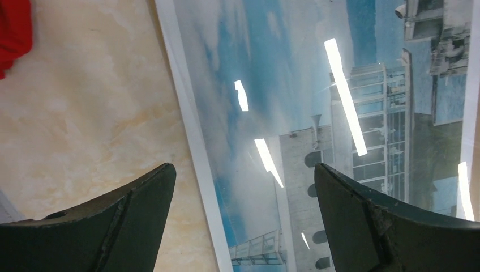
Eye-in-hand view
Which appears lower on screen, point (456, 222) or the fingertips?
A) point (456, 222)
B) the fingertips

A

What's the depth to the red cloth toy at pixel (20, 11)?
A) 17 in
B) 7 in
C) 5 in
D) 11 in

B

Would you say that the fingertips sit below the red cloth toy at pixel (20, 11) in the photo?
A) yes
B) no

A

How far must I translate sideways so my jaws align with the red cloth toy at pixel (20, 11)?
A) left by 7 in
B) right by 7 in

A

